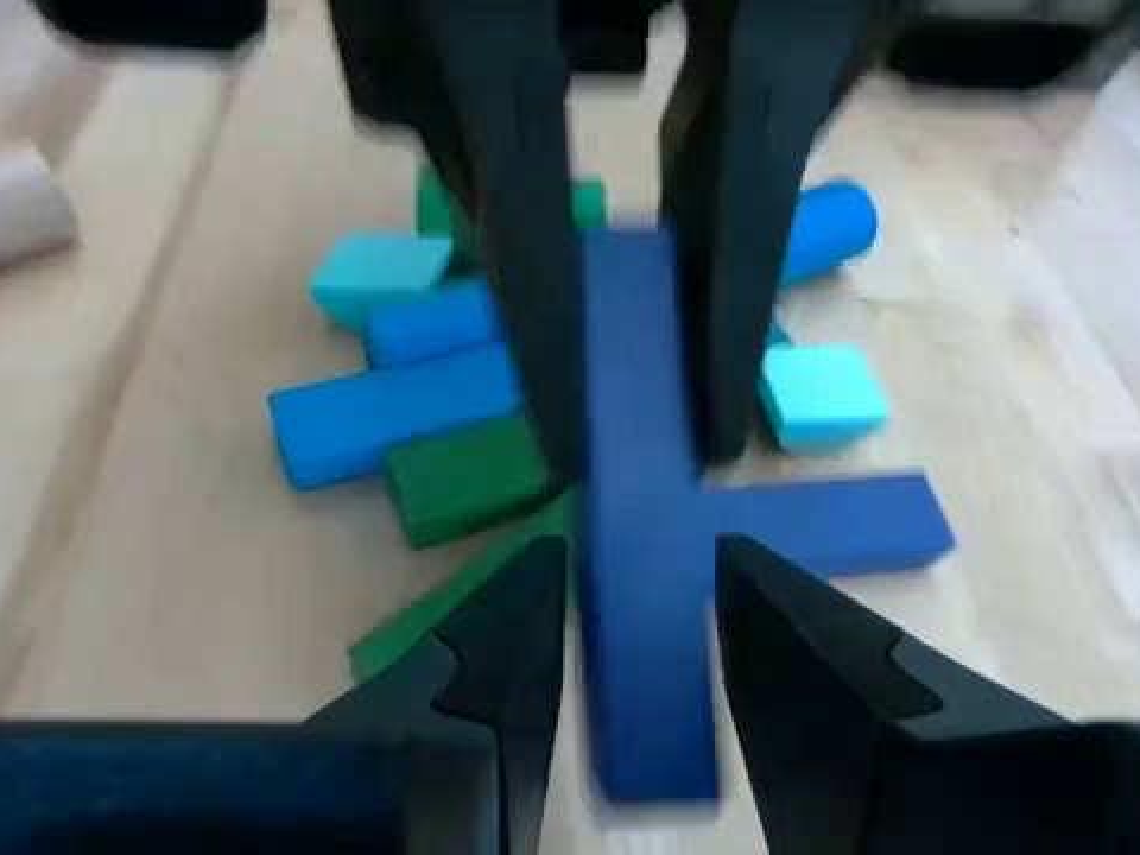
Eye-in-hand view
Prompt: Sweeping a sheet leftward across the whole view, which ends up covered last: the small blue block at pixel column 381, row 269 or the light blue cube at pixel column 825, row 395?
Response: The small blue block

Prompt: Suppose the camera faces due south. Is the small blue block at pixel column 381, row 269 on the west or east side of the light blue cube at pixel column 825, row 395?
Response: East

